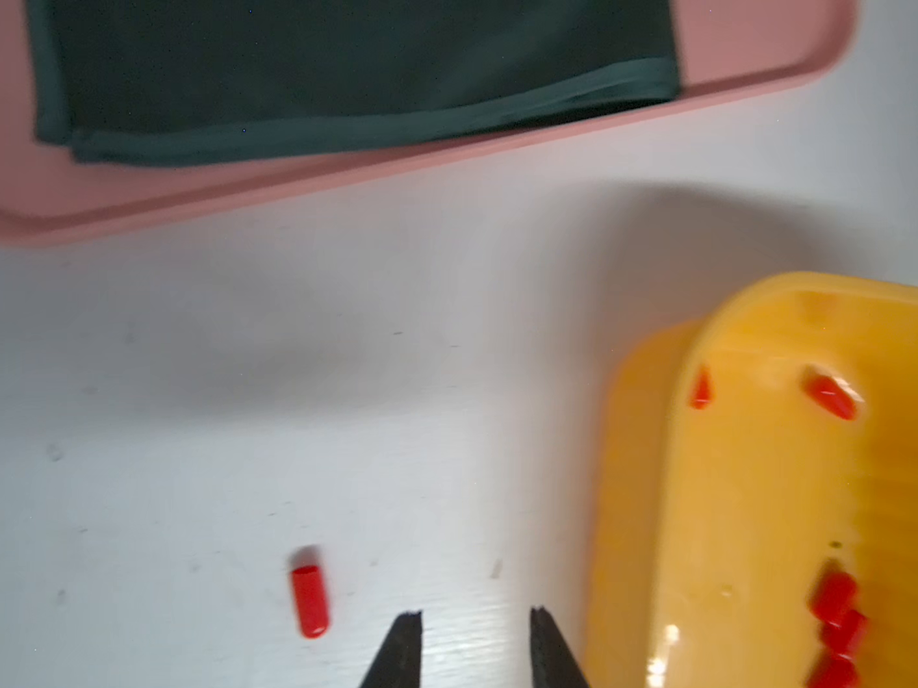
If we only count the gripper's forward direction, how far is the shallow yellow-orange plastic box at [753, 488] from the fingertips?
1) 0.227 meters 2) 0.150 meters 3) 0.099 meters
3
Exercise: find the lateral displacement from the fingertips to the shallow yellow-orange plastic box at [753, 488].
1) right 0.130 meters 2) left 0.130 meters
1
